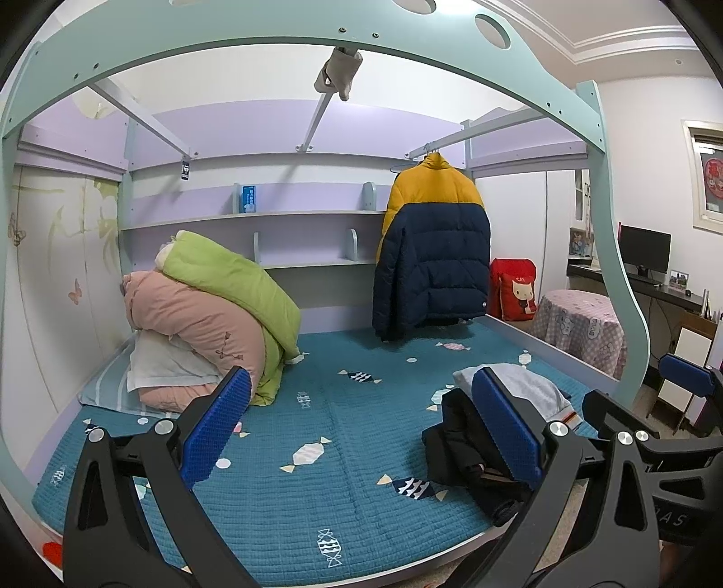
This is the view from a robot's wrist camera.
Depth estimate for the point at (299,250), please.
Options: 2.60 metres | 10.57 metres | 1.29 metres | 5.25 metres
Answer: 1.29 metres
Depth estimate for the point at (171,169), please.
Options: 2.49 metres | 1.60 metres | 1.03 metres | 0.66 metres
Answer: 1.03 metres
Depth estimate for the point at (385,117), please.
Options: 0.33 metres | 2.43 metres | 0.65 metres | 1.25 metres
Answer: 1.25 metres
